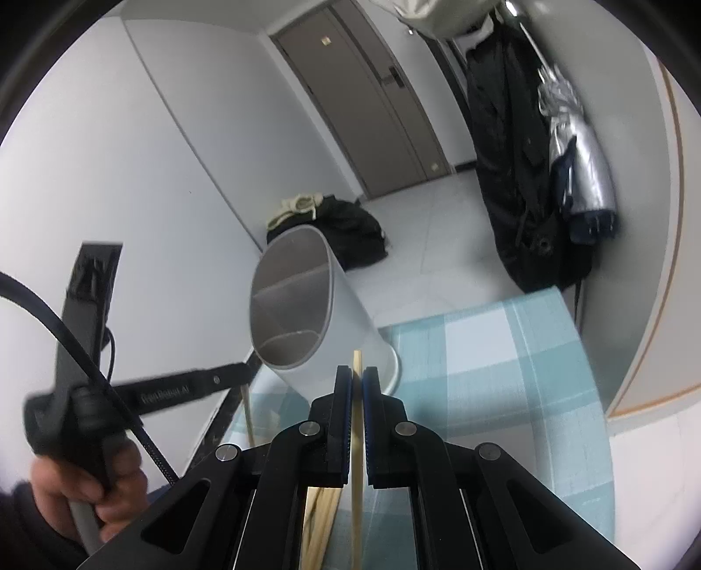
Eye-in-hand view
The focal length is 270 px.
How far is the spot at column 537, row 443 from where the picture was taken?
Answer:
Its depth is about 157 millimetres.
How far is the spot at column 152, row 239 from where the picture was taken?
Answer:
Its depth is about 843 millimetres.
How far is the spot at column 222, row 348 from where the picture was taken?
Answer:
Its depth is about 1081 millimetres.
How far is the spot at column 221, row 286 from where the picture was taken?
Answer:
Its depth is about 1128 millimetres.
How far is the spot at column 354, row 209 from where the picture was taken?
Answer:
Its depth is about 1309 millimetres.
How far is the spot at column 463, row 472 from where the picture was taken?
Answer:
Its depth is about 62 millimetres.
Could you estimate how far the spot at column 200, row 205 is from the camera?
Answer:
Approximately 1059 millimetres.
